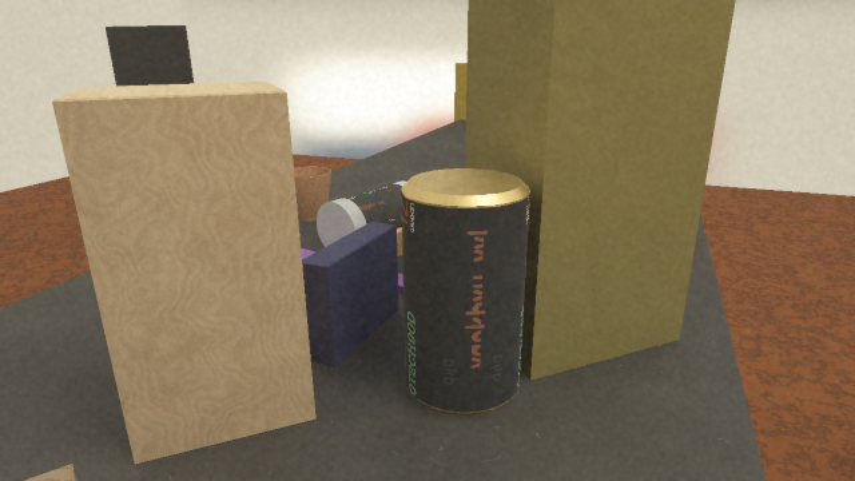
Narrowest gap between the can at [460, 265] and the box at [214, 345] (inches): 2.1
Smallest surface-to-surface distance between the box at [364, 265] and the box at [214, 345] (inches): 0.3
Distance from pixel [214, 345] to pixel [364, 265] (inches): 4.7
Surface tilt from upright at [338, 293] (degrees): 0
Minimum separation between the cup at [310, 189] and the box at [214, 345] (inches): 11.1
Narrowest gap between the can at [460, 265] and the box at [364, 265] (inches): 1.8
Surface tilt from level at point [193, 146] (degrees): 90
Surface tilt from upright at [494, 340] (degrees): 0
